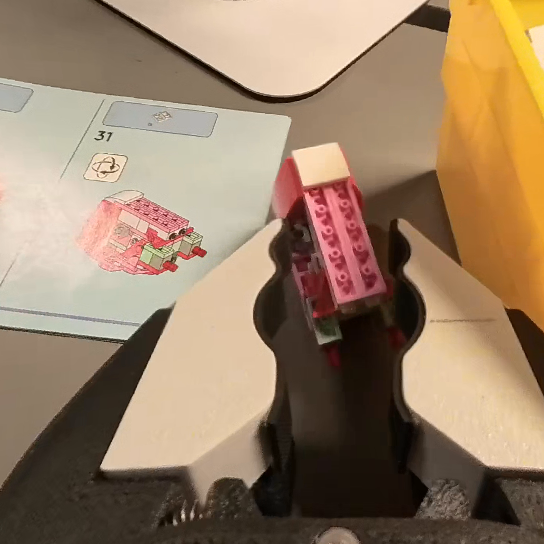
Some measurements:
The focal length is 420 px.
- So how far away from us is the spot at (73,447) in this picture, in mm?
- About 73 millimeters
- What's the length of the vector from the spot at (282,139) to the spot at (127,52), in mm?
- About 110 millimeters
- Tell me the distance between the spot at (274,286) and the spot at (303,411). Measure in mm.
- About 67 millimeters
